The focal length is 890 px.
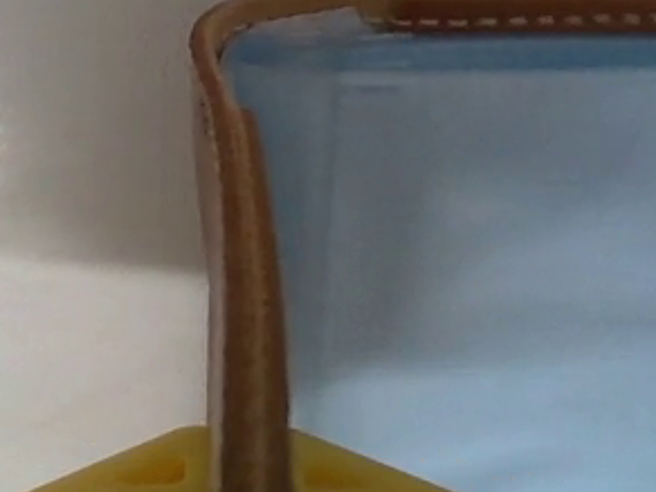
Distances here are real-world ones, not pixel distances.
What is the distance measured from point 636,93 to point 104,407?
0.265 ft

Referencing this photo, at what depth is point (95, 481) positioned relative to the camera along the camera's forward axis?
0.257 feet

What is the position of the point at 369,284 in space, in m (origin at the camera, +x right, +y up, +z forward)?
(0.005, -0.004, 0.107)

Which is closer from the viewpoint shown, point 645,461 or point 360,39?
point 360,39

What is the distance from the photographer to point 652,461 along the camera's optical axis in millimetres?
130

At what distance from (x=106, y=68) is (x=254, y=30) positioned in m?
0.019

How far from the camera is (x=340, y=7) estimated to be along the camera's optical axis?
0.097 m

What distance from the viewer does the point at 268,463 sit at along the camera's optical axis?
73mm

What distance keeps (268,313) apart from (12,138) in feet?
0.140

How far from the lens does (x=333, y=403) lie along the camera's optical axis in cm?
11.4

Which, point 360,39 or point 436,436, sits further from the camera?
point 436,436

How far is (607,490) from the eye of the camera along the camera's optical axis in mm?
131

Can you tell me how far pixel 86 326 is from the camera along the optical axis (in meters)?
0.117

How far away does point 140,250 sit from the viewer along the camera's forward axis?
0.112 m

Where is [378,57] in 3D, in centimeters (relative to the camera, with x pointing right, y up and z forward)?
(0.5, 2.0, 9.3)

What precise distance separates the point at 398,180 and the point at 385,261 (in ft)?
0.035

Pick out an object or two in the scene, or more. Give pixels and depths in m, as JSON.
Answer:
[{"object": "card holder", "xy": [556, 270], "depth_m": 0.110}]
